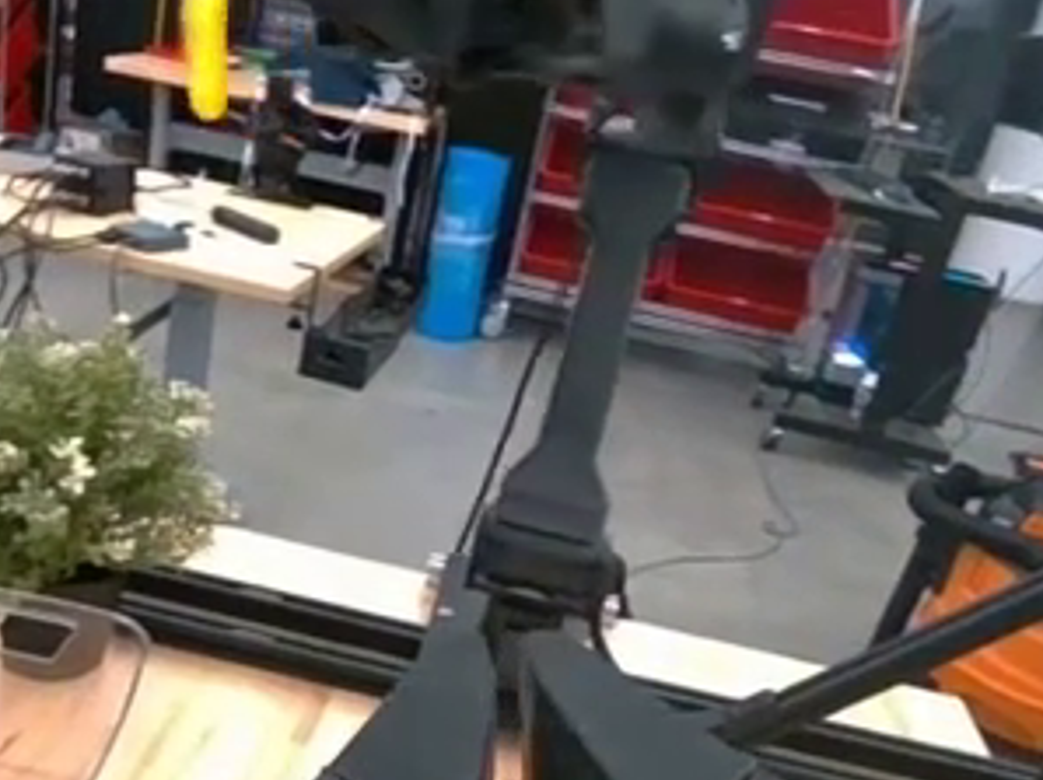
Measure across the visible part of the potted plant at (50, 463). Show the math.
Actual size ~ 15.7 cm
Edge pixels: (50, 323), (50, 592)
Apparent size = 592 - 323 = 269 px
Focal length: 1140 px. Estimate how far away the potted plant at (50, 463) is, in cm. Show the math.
Depth = focal length * actual size / apparent size = 1140 * 15.7 / 269 = 66.5 cm
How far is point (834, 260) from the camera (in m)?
4.05
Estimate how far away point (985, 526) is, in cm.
234.2
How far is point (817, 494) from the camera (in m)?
3.59
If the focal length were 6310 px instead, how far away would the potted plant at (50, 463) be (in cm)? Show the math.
Depth = focal length * actual size / apparent size = 6310 * 15.7 / 269 = 368.3 cm
